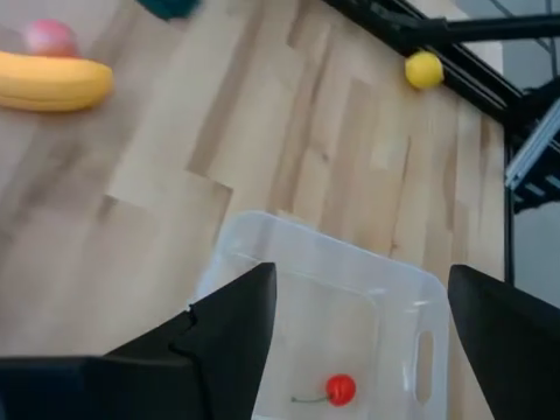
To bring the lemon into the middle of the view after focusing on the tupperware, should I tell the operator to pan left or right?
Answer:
right
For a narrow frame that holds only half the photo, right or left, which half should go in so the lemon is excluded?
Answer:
left
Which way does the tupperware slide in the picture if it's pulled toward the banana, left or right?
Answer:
left
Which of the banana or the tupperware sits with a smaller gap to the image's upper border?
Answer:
the banana
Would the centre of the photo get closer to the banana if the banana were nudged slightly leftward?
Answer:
no
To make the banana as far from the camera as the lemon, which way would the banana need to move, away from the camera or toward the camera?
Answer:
away from the camera
